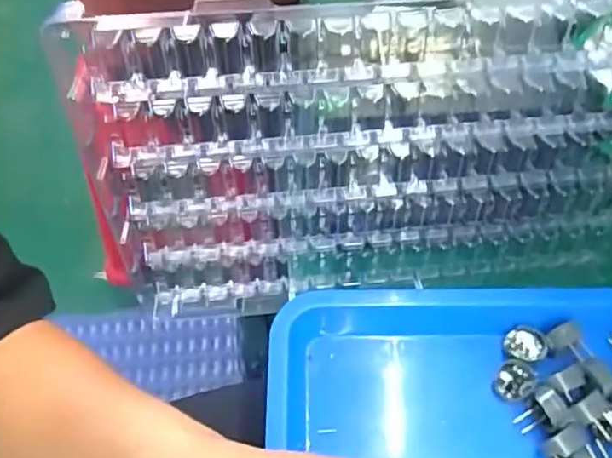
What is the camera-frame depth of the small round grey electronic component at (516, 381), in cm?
40.6
